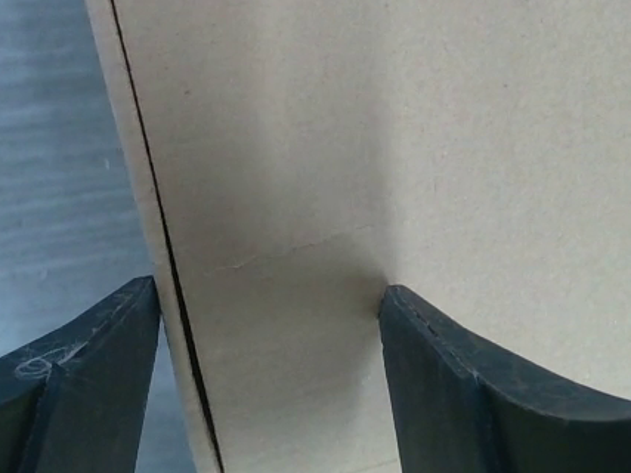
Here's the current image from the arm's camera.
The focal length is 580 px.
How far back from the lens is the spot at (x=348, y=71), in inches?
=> 6 inches
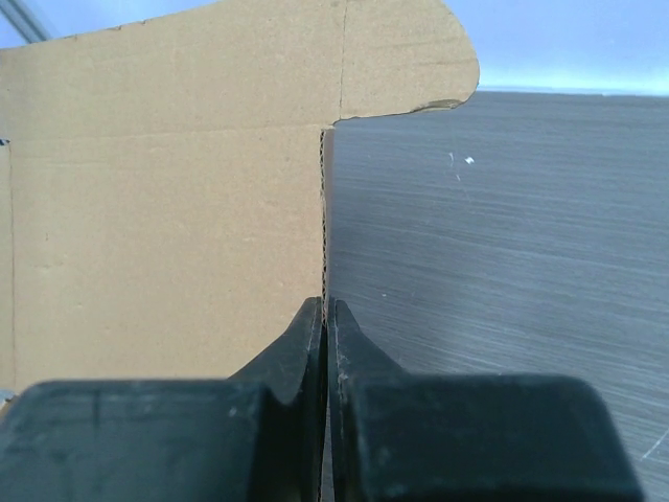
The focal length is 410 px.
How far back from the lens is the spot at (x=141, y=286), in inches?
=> 9 inches
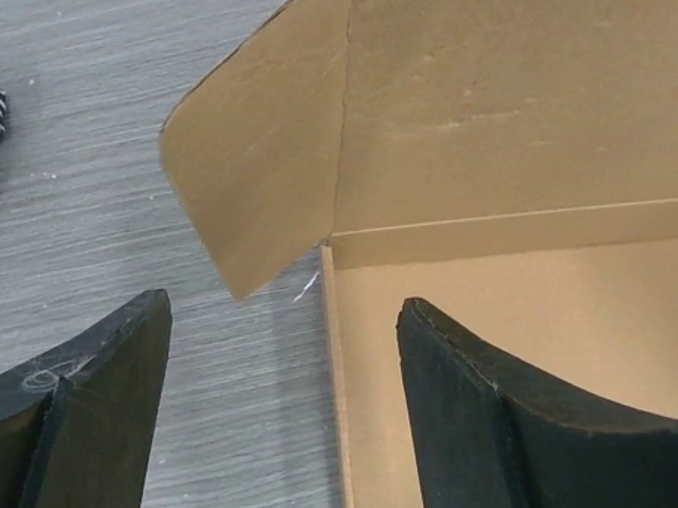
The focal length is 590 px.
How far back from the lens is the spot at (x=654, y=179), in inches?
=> 11 inches
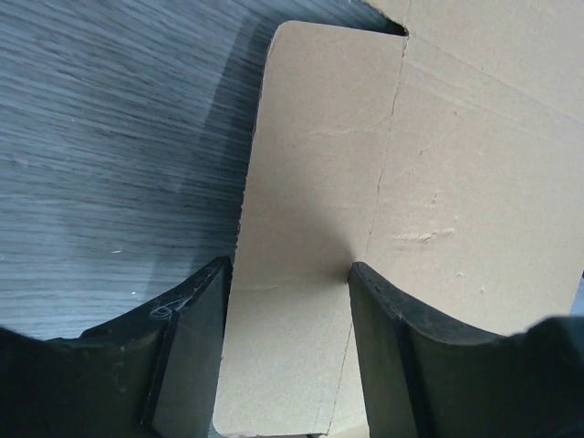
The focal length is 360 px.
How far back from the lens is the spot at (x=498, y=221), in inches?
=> 8 inches
